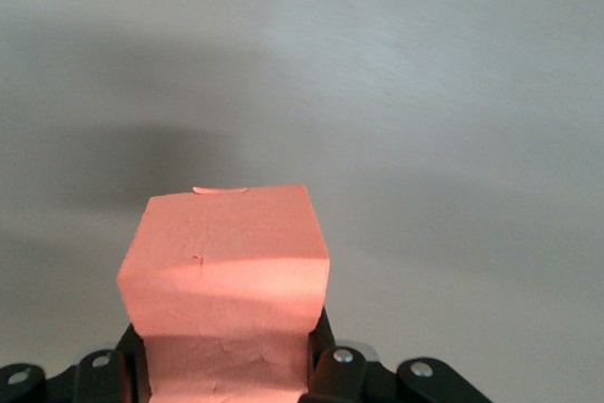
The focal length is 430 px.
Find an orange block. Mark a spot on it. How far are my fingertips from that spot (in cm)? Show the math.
Where the fingertips would meet: at (233, 317), depth ≈ 16.4 cm
Orange block: at (222, 275), depth ≈ 12.2 cm
Forward = object depth − fingertip depth = 12.2 − 16.4 = -4.2 cm
Right of the fingertips ≈ 0.0 cm
Down from the fingertips ≈ -2.7 cm
Straight-line distance = √(forward² + right² + down²) = √((-4.2)² + 0.0² + (-2.7)²) = 5.0 cm
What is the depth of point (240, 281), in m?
0.12
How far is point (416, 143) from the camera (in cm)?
32.5
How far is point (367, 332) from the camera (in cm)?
36.3
